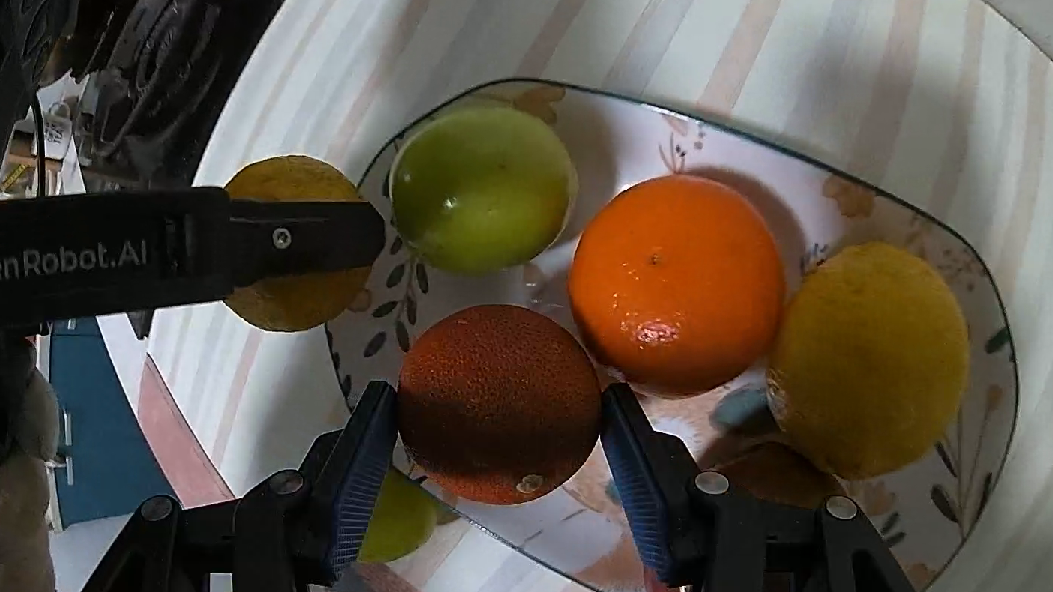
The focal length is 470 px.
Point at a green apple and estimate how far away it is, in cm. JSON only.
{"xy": [485, 178], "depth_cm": 13.1}
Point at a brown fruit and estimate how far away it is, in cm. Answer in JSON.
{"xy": [498, 392], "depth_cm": 10.0}
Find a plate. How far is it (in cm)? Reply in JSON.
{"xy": [790, 185], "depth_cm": 12.3}
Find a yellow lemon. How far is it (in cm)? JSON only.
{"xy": [868, 358], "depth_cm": 7.7}
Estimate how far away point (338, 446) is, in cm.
8.5
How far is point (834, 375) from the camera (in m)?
0.083
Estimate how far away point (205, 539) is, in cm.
5.8
